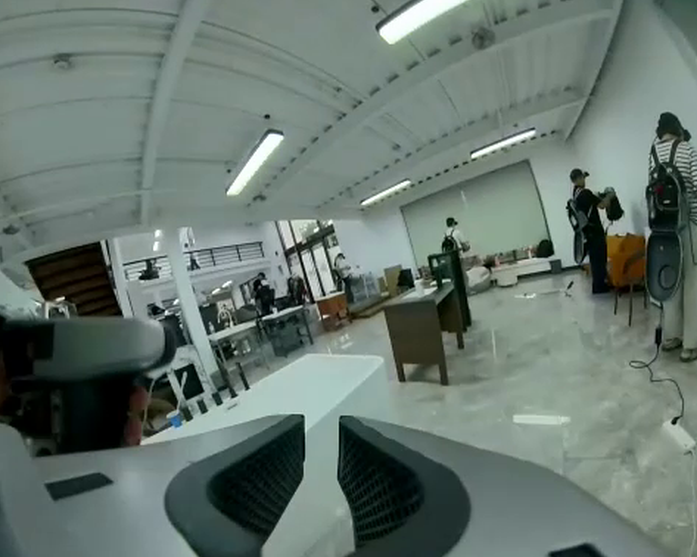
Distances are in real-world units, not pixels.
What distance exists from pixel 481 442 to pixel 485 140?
473.4cm

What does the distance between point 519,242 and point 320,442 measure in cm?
565.2

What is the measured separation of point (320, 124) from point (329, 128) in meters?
0.165

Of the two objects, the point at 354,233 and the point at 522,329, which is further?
the point at 354,233

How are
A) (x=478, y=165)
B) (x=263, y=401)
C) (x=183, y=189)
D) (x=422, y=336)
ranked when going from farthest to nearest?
(x=478, y=165) > (x=183, y=189) > (x=422, y=336) > (x=263, y=401)

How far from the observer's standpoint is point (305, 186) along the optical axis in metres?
4.163

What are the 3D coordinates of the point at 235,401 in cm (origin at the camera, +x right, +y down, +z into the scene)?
(-68.1, 74.1, 111.9)

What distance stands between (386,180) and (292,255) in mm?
2763

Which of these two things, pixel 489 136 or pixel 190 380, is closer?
pixel 190 380

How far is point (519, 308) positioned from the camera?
2.918m

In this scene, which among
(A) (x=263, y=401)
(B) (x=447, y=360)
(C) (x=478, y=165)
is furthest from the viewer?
(C) (x=478, y=165)

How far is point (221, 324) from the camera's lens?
350.2 centimetres

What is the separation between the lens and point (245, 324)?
3453 millimetres

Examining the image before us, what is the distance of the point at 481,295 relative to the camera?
4.312m

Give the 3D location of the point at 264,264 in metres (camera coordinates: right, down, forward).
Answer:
(-2.091, -0.383, 5.364)

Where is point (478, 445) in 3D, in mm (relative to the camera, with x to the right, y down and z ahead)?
(762, 904, 980)

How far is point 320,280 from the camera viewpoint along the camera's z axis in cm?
542.8

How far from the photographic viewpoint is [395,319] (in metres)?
1.903

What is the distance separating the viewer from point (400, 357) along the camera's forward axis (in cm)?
192.2

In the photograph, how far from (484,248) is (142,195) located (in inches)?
249.67

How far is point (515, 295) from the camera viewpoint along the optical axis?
360.2cm

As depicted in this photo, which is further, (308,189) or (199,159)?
(308,189)

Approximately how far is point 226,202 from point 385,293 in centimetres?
409.5
